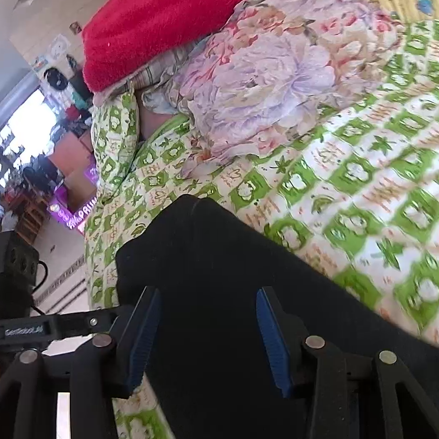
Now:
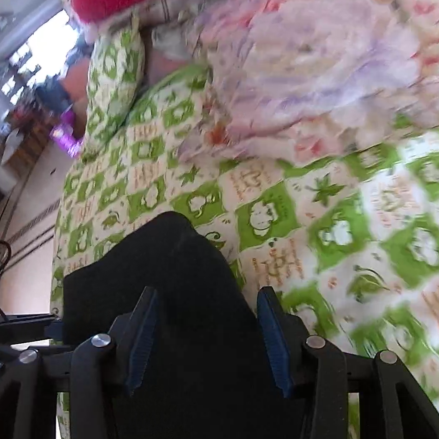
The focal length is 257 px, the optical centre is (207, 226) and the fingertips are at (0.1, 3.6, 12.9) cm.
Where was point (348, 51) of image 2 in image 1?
[281, 77]
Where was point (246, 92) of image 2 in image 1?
[219, 122]
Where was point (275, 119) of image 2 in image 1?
[242, 134]
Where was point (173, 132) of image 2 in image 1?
[173, 165]
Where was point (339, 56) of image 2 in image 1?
[275, 82]
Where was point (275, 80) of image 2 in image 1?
[237, 109]
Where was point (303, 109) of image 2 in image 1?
[259, 124]
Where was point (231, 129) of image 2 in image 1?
[214, 150]
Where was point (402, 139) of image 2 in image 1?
[327, 119]
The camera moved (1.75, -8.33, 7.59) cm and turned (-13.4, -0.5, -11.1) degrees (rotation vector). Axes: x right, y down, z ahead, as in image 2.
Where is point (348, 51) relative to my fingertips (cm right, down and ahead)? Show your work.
Match in image 1: (281, 77)
Lens distortion: too large to triangulate
Estimated depth ≈ 16.4 cm
Right of the camera ≈ 12.6 cm
Down from the camera ≈ -15.7 cm
From the fingertips = (right, down, depth) − fingertips = (12.6, -15.7, 16.4) − (0.1, 3.6, 12.9) = (12.5, -19.3, 3.5) cm
Would the fingertips close on that exact spot? no
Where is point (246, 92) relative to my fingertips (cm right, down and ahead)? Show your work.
Match in image 1: (219, 122)
Lens distortion: too large to triangulate
Estimated depth ≈ 20.6 cm
Right of the camera ≈ 3.5 cm
Down from the camera ≈ -12.0 cm
From the fingertips = (right, down, depth) − fingertips = (3.5, -12.0, 20.6) − (0.1, 3.6, 12.9) = (3.4, -15.6, 7.7) cm
Would the fingertips close on that exact spot? no
